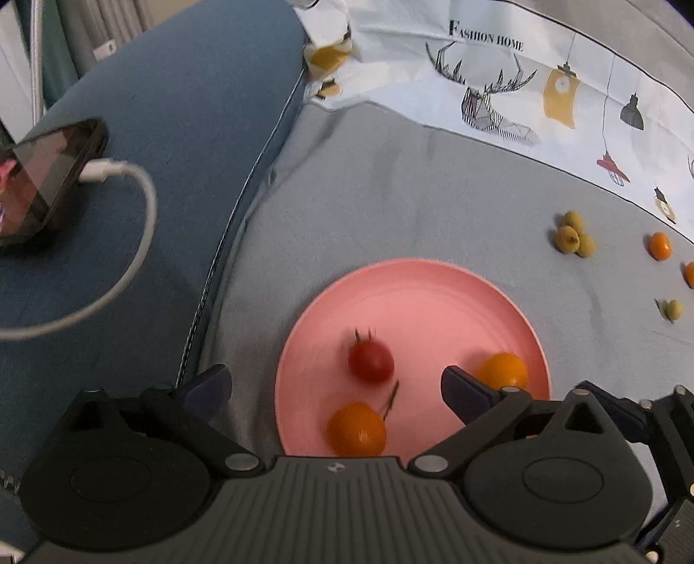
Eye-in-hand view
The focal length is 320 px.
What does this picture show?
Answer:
A robot gripper is over a pink plate holding small red and orange fruit-like items on a grey sofa seat, with more small round items nearby, a printed white cloth behind, and a phone plugged into a cable on the dark armrest.
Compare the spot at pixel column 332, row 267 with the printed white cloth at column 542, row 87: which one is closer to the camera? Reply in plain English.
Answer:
It looks like the spot at pixel column 332, row 267 is nearer.
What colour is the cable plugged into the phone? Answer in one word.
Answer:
White
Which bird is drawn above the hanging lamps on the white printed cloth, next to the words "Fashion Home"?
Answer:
It's not a bird; it's a deer.
